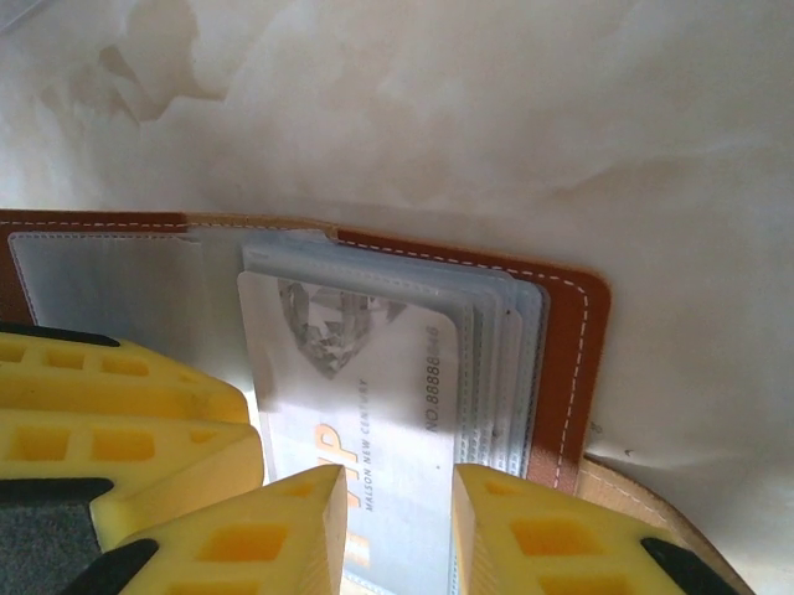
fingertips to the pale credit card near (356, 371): 0.025 m
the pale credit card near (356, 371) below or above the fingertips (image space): above
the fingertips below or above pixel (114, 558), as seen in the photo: above
